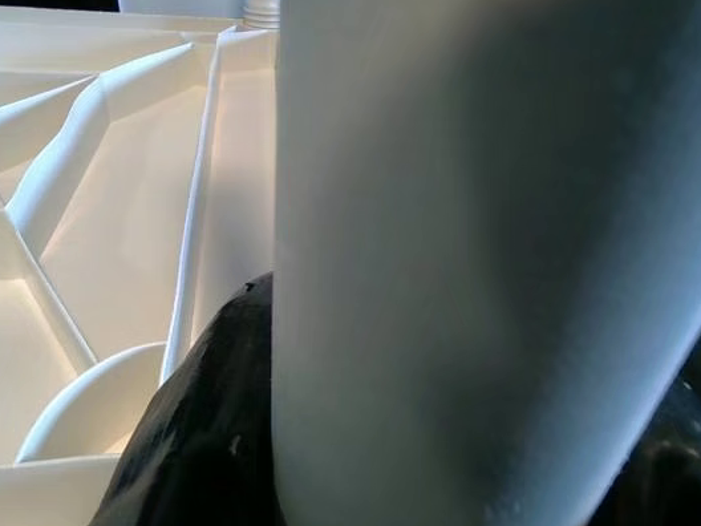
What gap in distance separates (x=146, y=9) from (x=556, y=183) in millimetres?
581

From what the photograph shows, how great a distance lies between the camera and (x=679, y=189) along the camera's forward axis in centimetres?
4.5

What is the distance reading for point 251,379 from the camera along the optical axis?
0.207ft

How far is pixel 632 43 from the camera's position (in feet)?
0.13

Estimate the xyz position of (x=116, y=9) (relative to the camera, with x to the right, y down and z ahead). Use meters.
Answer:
(-0.237, -0.255, 0.522)

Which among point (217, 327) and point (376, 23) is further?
point (217, 327)

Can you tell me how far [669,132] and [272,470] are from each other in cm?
5.2

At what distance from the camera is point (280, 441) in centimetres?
6.1

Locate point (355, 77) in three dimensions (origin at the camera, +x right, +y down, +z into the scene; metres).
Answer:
(0.000, -0.015, 0.042)

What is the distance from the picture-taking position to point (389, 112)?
1.78 inches

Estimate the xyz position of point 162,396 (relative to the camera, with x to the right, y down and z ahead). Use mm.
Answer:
(-23, 16, 66)

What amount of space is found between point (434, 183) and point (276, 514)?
42 mm

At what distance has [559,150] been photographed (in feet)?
0.14

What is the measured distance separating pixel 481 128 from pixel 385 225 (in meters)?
0.01

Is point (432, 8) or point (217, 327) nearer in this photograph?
point (432, 8)

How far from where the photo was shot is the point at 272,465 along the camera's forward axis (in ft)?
0.20

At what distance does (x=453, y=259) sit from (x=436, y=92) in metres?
0.01

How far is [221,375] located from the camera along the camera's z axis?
2.49 inches

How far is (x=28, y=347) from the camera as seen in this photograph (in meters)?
0.17

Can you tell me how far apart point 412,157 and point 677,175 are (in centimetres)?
2.3
